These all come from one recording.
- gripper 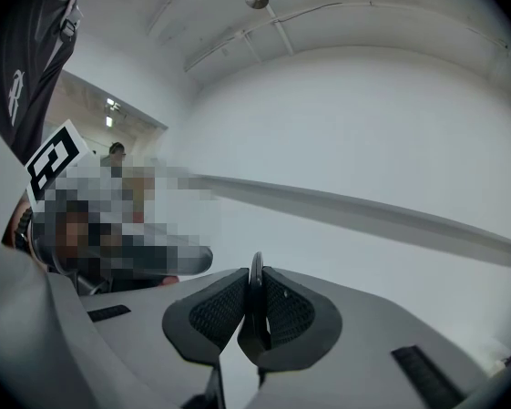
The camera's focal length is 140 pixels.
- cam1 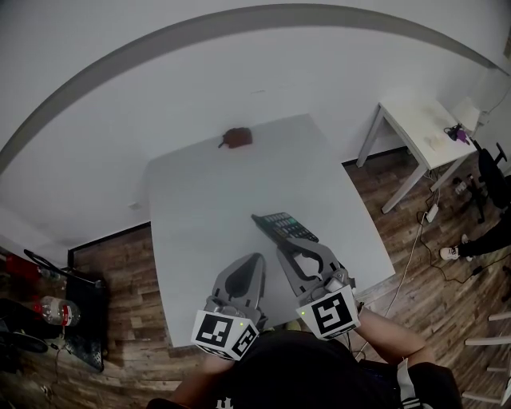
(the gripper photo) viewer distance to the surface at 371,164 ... 50.2 centimetres
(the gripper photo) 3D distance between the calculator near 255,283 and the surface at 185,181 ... 144.8 centimetres
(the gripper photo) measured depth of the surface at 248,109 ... 92.9 centimetres
